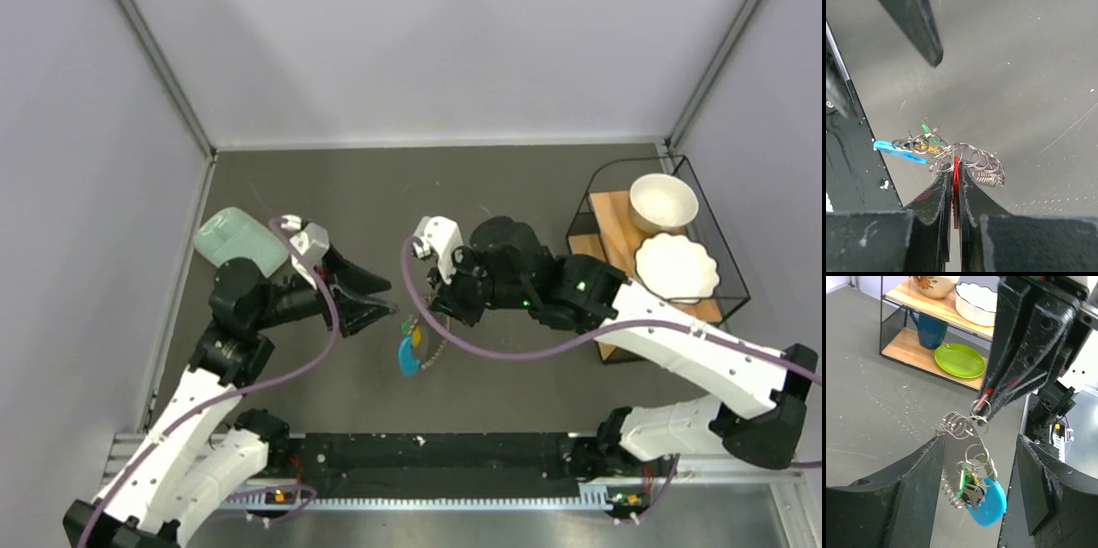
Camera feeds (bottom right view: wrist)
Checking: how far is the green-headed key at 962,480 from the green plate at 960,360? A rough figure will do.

Approx. 19 inches.

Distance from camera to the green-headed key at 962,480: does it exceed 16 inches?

No.

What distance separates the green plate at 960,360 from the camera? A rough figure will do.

Approx. 26 inches.

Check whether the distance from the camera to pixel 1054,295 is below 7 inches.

Yes.

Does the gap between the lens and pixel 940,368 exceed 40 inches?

No.

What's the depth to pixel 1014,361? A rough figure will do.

Approx. 7 inches.

